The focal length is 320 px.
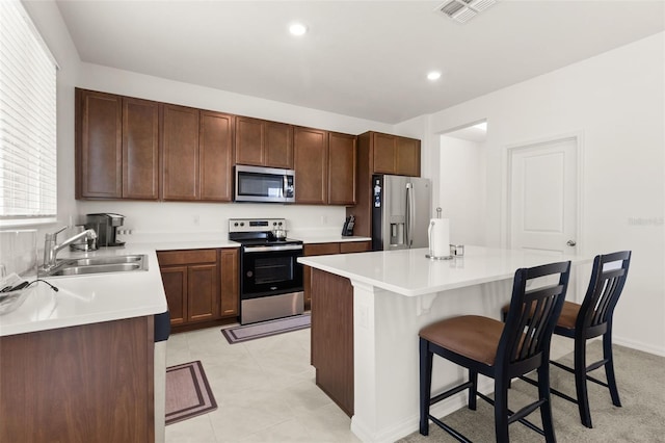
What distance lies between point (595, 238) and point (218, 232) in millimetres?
4057

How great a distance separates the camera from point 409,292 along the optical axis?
50.2 inches

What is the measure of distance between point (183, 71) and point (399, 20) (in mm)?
2292

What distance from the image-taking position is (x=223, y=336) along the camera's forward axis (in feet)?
10.3

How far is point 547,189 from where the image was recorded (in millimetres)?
3564

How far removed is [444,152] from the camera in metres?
6.17

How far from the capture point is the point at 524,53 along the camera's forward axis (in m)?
3.05

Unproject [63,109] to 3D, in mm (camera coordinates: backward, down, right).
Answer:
(-2658, -922, -2218)

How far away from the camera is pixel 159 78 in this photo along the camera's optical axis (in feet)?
11.9

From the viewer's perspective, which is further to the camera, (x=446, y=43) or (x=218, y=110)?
(x=218, y=110)

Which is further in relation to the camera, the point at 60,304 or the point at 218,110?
the point at 218,110

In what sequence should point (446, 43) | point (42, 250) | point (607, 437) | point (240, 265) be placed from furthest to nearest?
point (240, 265), point (446, 43), point (42, 250), point (607, 437)

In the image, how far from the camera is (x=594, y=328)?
6.16 ft

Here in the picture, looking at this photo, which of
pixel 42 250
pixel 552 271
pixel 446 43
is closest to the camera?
pixel 552 271

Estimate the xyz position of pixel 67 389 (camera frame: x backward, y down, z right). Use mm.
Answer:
(-1028, 536, -848)

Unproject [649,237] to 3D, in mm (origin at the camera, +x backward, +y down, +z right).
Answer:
(-2807, 140, 2767)

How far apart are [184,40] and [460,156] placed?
5.31 meters

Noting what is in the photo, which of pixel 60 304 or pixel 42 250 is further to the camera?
pixel 42 250

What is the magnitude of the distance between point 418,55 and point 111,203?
346 centimetres

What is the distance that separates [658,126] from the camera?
2750 mm

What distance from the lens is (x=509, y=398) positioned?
6.86 ft

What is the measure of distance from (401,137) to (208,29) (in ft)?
9.63

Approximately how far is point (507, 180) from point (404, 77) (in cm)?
175
